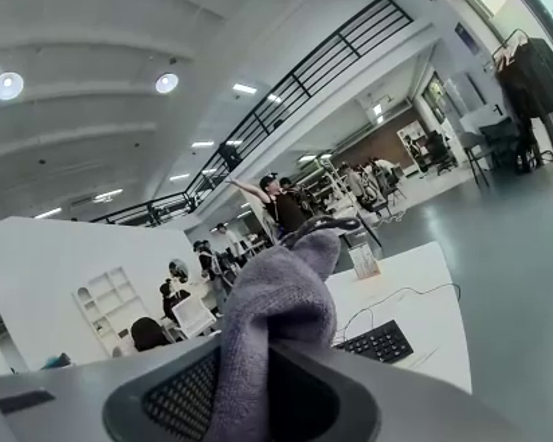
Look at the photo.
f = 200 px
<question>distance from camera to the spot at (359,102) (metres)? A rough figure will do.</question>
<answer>4.55 m</answer>
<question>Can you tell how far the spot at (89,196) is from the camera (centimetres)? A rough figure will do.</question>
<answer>604 cm</answer>
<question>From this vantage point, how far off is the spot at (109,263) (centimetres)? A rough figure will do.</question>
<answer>294 cm</answer>
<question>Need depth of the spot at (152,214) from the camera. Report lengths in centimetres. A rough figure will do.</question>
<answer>559 cm</answer>
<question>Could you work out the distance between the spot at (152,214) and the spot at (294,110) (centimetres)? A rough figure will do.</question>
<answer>497 cm</answer>
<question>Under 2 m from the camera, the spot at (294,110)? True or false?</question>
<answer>false</answer>
